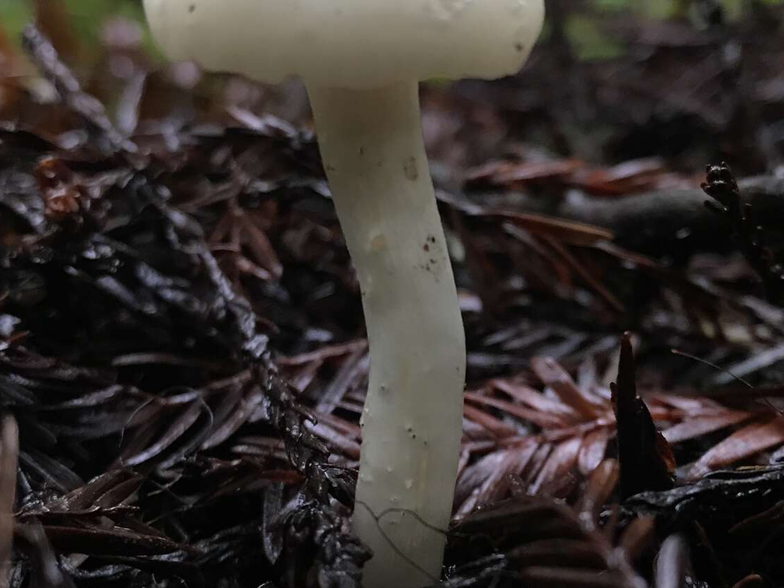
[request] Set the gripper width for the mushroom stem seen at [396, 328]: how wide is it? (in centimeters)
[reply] I'd estimate 1.0 cm.
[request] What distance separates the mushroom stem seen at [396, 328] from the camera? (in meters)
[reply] 0.126 m, roughly.
